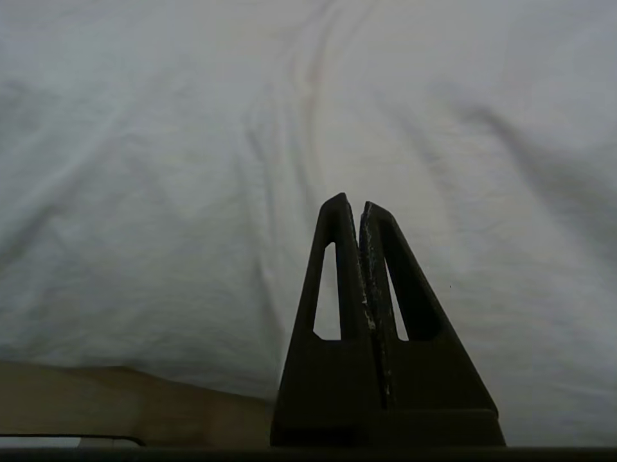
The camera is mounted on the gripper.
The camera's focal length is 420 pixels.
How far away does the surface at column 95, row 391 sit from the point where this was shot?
30 inches
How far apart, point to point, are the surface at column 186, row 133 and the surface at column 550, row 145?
10 inches
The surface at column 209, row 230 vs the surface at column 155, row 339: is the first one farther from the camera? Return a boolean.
false
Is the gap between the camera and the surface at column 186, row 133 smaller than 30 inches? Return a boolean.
true
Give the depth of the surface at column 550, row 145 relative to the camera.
9 inches
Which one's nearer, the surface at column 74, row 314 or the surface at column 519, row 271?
the surface at column 519, row 271
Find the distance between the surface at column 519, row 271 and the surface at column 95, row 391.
31 inches
